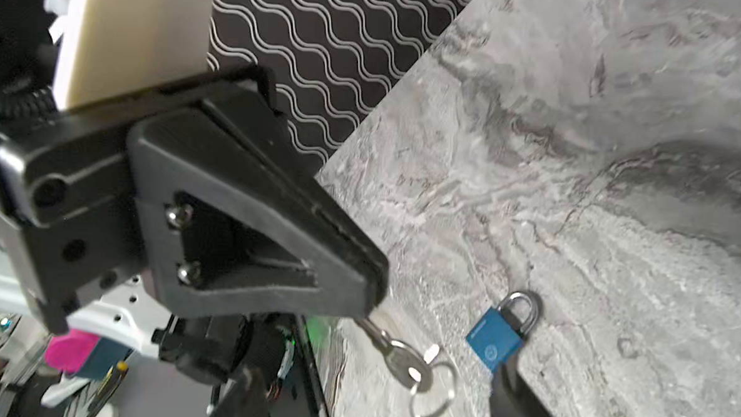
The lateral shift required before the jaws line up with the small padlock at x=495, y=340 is 9.7 cm right.
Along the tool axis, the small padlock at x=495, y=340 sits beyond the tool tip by 17.1 cm.
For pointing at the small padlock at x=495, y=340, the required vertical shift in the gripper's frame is down.
